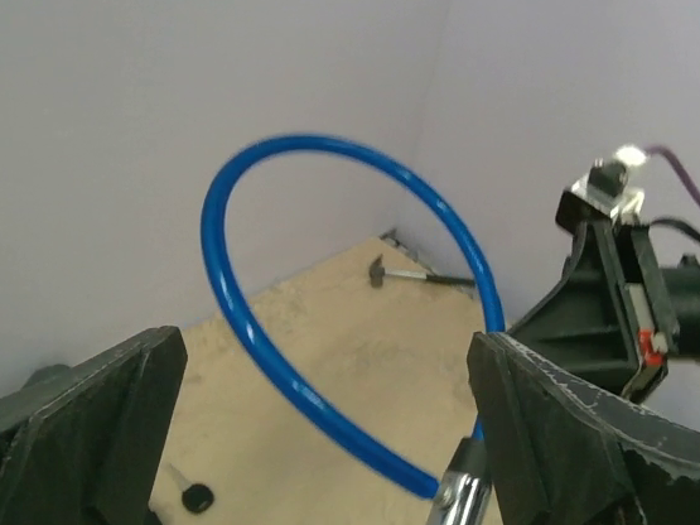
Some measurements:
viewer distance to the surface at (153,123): 51 cm
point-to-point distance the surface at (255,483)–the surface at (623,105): 59 cm
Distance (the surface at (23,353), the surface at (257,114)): 34 cm
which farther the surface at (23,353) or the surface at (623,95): the surface at (623,95)
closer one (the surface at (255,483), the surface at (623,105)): the surface at (255,483)
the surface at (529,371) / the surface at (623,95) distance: 64 cm
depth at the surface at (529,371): 11 cm
